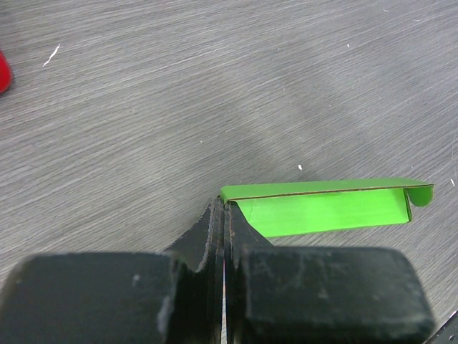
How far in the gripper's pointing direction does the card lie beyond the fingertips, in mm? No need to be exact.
7 millimeters.

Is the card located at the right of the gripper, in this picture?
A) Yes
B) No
A

